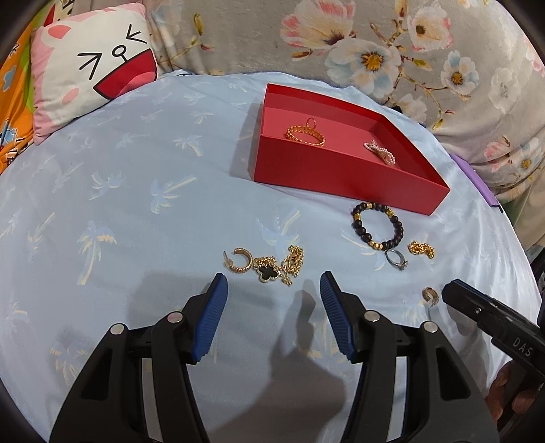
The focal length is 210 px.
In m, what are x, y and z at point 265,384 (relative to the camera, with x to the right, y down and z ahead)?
(-0.004, 0.090, 0.090)

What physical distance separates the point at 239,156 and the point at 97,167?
0.565 feet

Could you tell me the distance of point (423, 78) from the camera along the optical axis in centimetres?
39.5

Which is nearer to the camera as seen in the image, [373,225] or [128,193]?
[128,193]

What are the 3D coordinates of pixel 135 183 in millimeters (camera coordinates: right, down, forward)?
(-131, -36, 167)

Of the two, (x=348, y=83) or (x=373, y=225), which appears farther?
(x=348, y=83)

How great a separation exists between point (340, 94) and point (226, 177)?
1.494 ft

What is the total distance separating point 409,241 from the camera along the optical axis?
7.34 inches

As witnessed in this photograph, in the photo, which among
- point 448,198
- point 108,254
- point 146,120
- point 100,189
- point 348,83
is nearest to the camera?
point 108,254

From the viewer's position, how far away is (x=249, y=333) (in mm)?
109

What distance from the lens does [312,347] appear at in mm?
109

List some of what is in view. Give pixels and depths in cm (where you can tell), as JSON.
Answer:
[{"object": "black clover pendant", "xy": [275, 270], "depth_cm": 14.0}, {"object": "gold chain bracelet", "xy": [305, 134]}, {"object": "cat-face cushion", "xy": [95, 67]}]

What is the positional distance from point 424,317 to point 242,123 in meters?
0.33

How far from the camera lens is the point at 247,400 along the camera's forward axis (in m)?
0.08

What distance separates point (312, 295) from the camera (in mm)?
132

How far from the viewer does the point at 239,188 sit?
18.7cm

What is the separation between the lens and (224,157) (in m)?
0.22

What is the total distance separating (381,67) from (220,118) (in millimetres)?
499
